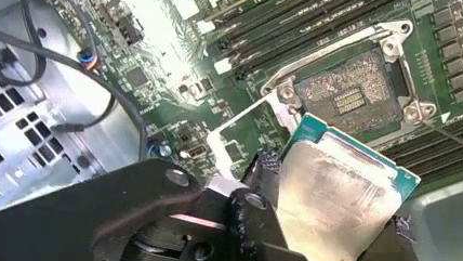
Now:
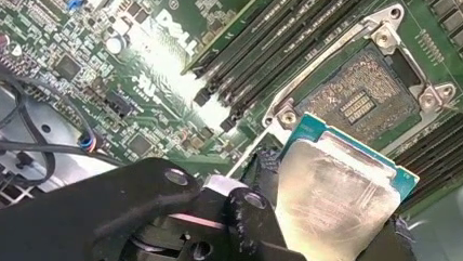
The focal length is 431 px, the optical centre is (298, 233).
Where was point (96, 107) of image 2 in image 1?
[104, 28]
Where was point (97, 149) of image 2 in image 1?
[93, 69]
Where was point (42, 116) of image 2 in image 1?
[42, 19]
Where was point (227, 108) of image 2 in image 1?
[233, 67]
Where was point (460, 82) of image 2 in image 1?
[441, 105]
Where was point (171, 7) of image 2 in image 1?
out of view
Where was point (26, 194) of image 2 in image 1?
[3, 92]
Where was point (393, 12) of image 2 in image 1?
[403, 26]
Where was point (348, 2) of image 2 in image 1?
[368, 5]
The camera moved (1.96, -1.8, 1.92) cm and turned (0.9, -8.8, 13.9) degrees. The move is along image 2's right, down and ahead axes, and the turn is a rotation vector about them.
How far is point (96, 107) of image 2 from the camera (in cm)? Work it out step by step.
Same point in image 1: (104, 28)
Lens distortion: small
Corrected for the turn = (104, 28) rotated by (-0.9, 8.8, -13.9) degrees = (141, 90)
Disparity in x = 141 - 96 = 45 px
Pixels from centre = 141 - 298 = -157 px
Depth = (focal length * move right - pixels from centre * move ahead) / disparity = (431 * 1.96 - (-157) * 1.92) / 45 = (844.76 - (-301.44)) / 45 = 1146.2 / 45 = 25.5 cm
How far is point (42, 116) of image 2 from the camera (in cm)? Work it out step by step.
Same point in image 1: (42, 19)
Lens distortion: small
Corrected for the turn = (42, 19) rotated by (-0.9, 8.8, -13.9) degrees = (87, 98)
Disparity in x = 87 - 42 = 45 px
Pixels from centre = 87 - 298 = -211 px
Depth = (focal length * move right - pixels from centre * move ahead) / disparity = (431 * 1.96 - (-211) * 1.92) / 45 = (844.76 - (-405.12)) / 45 = 1249.88 / 45 = 27.8 cm
